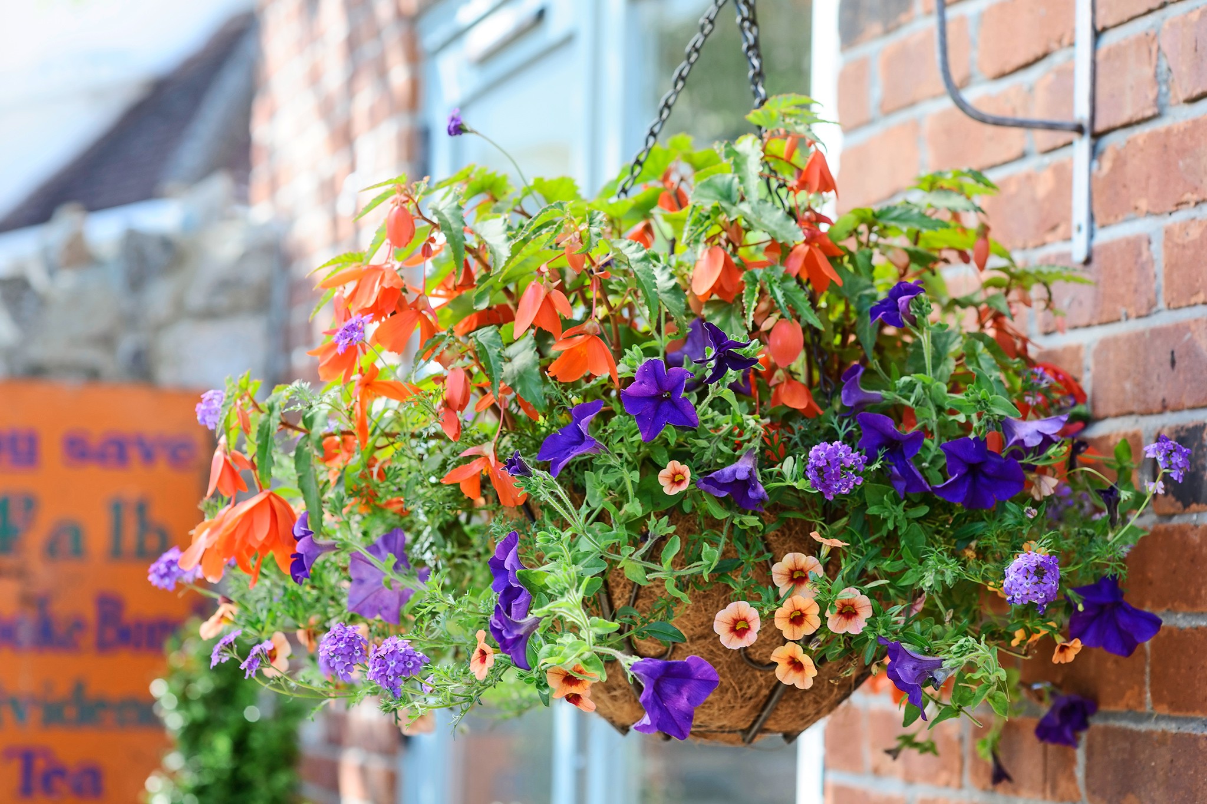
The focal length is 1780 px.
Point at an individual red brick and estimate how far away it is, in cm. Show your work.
Location: (1108, 287)
Edges: (1043, 329), (1151, 257)
Span in the image = √((1151 - 1043)² + (329 - 257)²) = 130 px
Real span ≈ 13.4 cm
Distance from the camera = focal length · real span / span in the image = 1780 · 13.4 / 130 = 183.5 cm
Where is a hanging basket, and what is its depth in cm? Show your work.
Location: (736, 669)
Edges: (609, 597), (855, 688)
Span in the image = √((855 - 609)² + (688 - 597)²) = 262 px
Real span ≈ 23.4 cm
Distance from the camera = focal length · real span / span in the image = 1780 · 23.4 / 262 = 159.0 cm
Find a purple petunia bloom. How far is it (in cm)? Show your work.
Location: (978, 475)
Edges: (947, 467), (1022, 486)
Span in the image = √((1022 - 947)² + (486 - 467)²) = 77 px
Real span ≈ 6.5 cm
Distance from the camera = focal length · real span / span in the image = 1780 · 6.5 / 77 = 150.3 cm
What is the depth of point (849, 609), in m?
1.467
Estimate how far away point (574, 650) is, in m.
1.350
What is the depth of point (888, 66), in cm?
218.1
